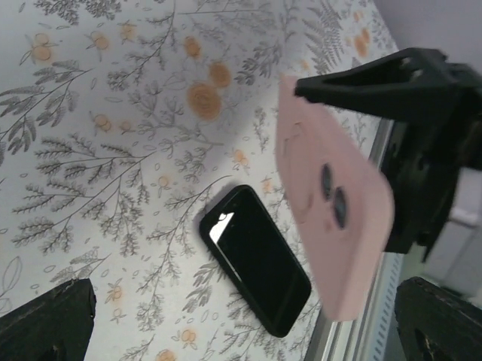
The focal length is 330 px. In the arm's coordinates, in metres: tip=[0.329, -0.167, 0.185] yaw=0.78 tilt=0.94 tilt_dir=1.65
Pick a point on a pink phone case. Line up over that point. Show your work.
Pink phone case: pixel (343, 251)
Spot straight below the gripper: (80, 275)
Error right in the picture ≈ 0.050 m
Error up in the picture ≈ 0.014 m
Picture right, in the arm's axes = (cos(yaw), sin(yaw)) = (cos(0.78), sin(0.78)) = (0.711, 0.703)
Picture up, in the arm's axes = (-sin(yaw), cos(yaw)) = (-0.703, 0.711)
Move = error right × picture right + error up × picture up = 0.050 × (0.711, 0.703) + 0.014 × (-0.703, 0.711) = (0.026, 0.045) m
Target = tip + move = (0.329, -0.167) + (0.026, 0.045) = (0.355, -0.122) m
Length of the move = √(0.026² + 0.045²) = 0.052 m
Lined up before moving (within 0.02 m)? 0.052 ≥ 0.02, so no
